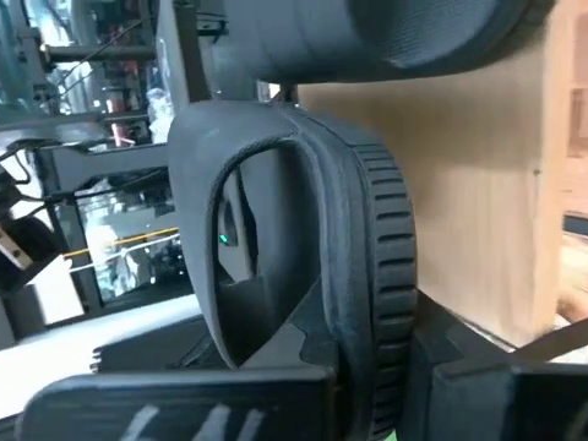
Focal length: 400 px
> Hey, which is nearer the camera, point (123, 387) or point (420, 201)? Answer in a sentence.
It looks like point (123, 387) is nearer.
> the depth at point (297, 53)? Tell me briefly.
14.4 centimeters, roughly.
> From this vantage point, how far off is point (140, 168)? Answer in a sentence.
The camera is 63.4 centimeters from point (140, 168).
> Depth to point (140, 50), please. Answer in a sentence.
It's roughly 142.1 centimeters from the lens.
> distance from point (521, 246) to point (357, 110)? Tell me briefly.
Around 11.7 centimeters, point to point.
